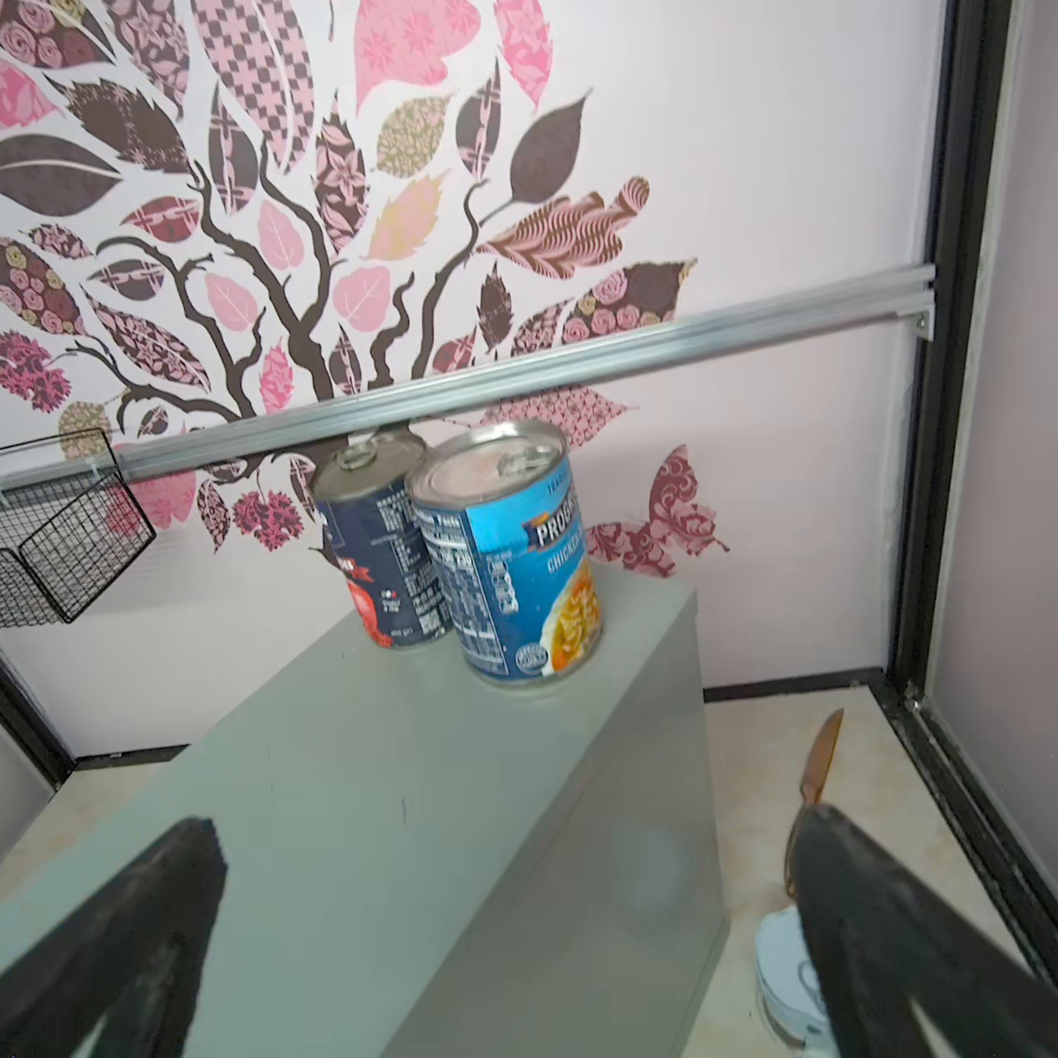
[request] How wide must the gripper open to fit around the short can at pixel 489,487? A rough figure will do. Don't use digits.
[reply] seventy-five millimetres
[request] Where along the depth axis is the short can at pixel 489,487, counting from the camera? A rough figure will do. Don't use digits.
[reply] two hundred eighty-two millimetres
